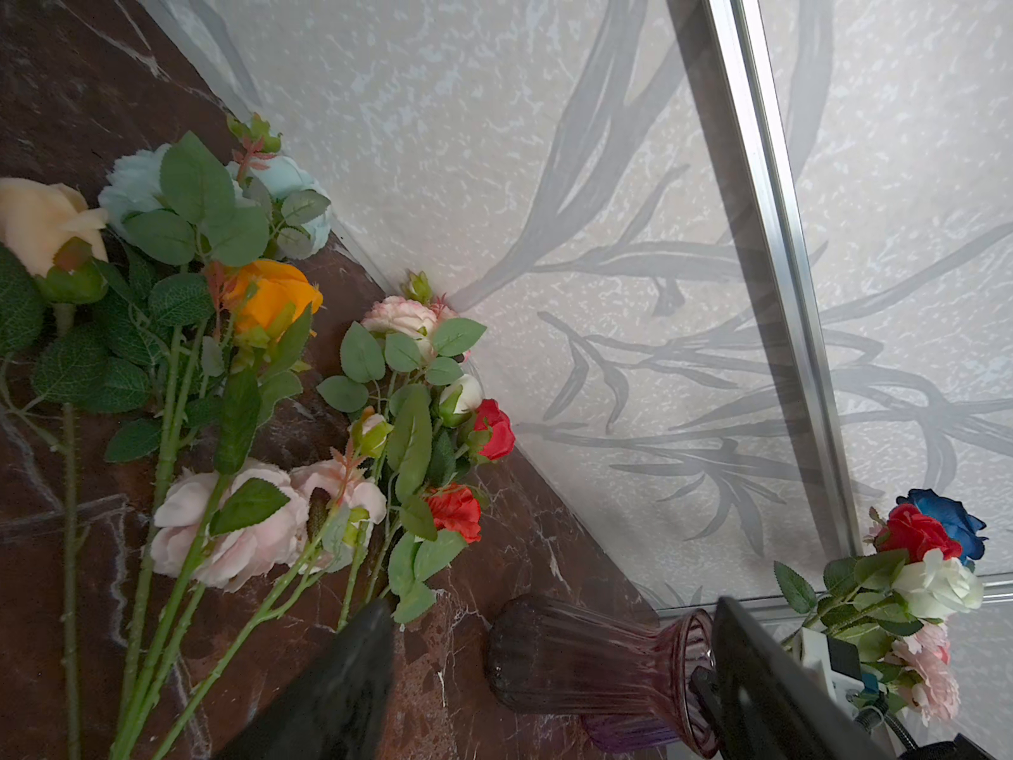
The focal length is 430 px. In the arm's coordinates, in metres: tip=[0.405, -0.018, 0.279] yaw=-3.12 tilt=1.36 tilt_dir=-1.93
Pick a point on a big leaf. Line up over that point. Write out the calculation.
Big leaf: pixel (69, 368)
Where the gripper would land: (41, 694)
Gap right in the image ~ -0.067 m, ignoring height (the point only appears right of the landing spot because of the viewpoint)
Gap up in the image ~ 0.127 m
Image right, in the arm's axes = (cos(yaw), sin(yaw)) = (cos(-3.12), sin(-3.12)) = (-1.000, -0.022)
Image up, in the arm's axes = (-sin(yaw), cos(yaw)) = (0.022, -1.000)
Move = gap right * image right + gap up * image up = -0.067 * (-1.000, -0.022) + 0.127 * (0.022, -1.000) = (0.070, -0.126) m
New position = tip + move = (0.405, -0.018) + (0.070, -0.126) = (0.475, -0.144) m
Length of the move = sqrt(0.070**2 + (-0.126)**2) = 0.144 m
Lined up before the move (within 0.02 m)? 0.144 >= 0.02, so no
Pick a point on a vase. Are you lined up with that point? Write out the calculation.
Vase: pixel (572, 660)
Where the gripper would land: (41, 694)
Gap right in the image ~ 0.340 m
Gap up in the image ~ 0.040 m
Image right, in the arm's axes = (cos(yaw), sin(yaw)) = (cos(-3.12), sin(-3.12)) = (-1.000, -0.022)
Image up, in the arm's axes = (-sin(yaw), cos(yaw)) = (0.022, -1.000)
Move = gap right * image right + gap up * image up = 0.340 * (-1.000, -0.022) + 0.040 * (0.022, -1.000) = (-0.339, -0.047) m
New position = tip + move = (0.405, -0.018) + (-0.339, -0.047) = (0.066, -0.065) m
Length of the move = sqrt((-0.339)**2 + (-0.047)**2) = 0.342 m
Lined up (within 0.02 m)? 0.342 >= 0.02, so no
